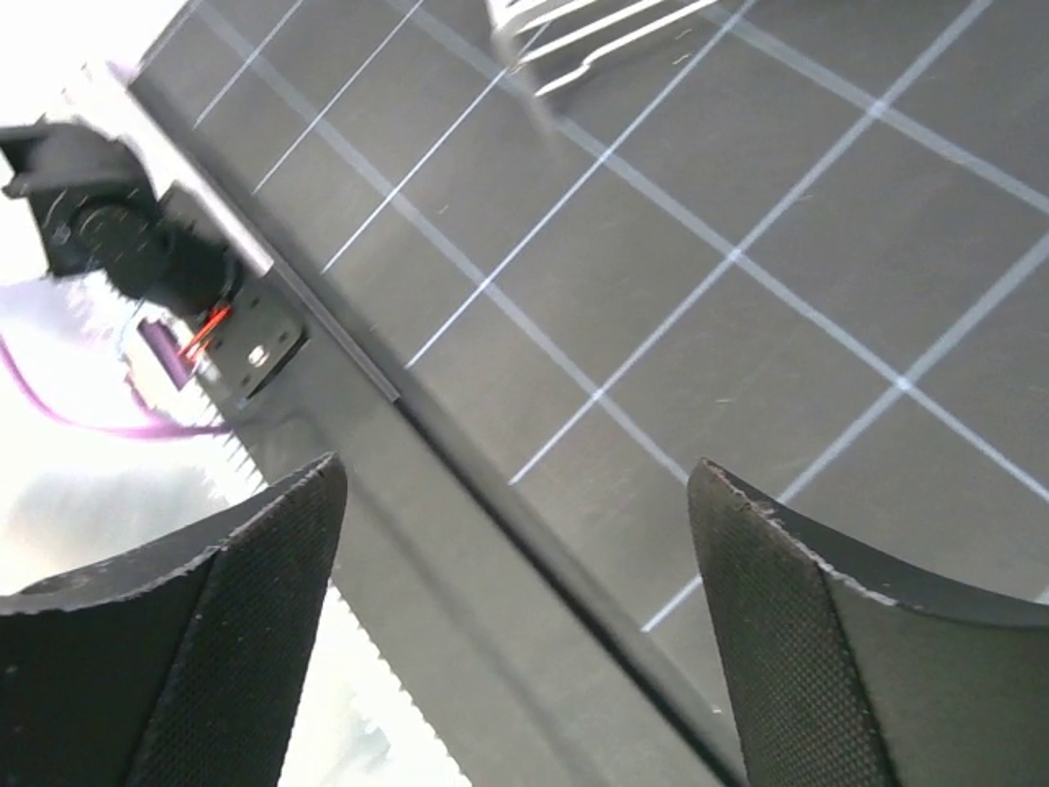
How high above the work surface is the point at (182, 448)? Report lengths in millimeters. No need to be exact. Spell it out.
Zero millimetres.

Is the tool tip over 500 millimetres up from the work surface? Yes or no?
No.

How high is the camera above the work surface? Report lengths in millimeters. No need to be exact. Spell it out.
Three hundred forty-nine millimetres.

